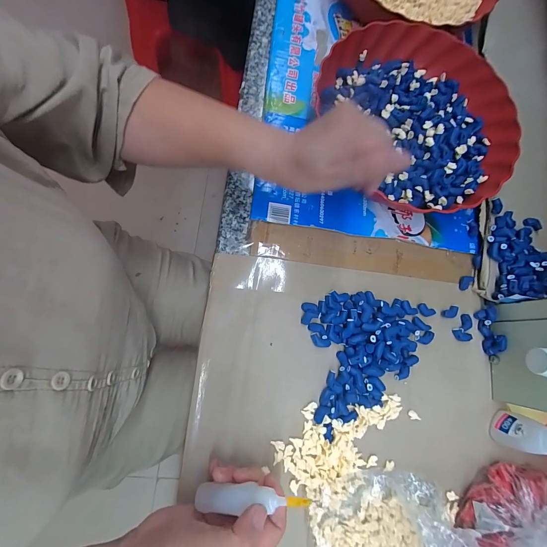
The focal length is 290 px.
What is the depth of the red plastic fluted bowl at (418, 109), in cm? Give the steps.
Edge pixels: (315, 108), (517, 109)
Actual span ≈ 24.4 cm
Apparent span = √((517 - 315)² + (109 - 108)²) = 202 px
Depth = focal length · actual span / apparent span = 290 · 24.4 / 202 = 35.0 cm
